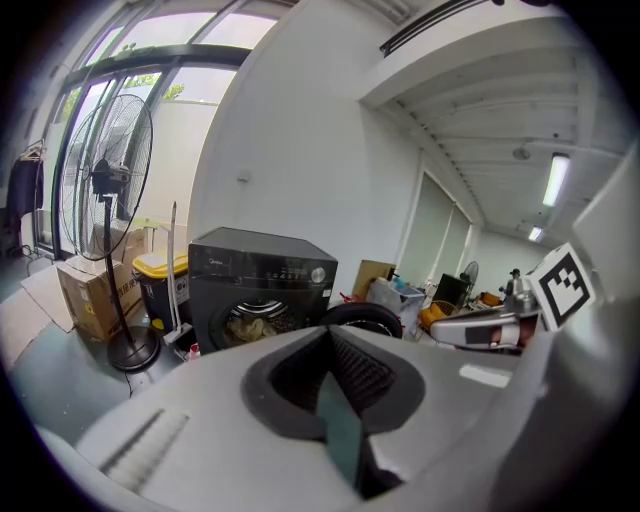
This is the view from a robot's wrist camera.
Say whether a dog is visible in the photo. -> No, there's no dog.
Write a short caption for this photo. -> A wide-angle view from a gripper shows a room with a black front-loading washer, a standing fan and cardboard boxes.
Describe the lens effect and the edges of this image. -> Strong fisheye distortion with dark corners.
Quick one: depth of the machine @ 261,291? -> about 53.8 cm
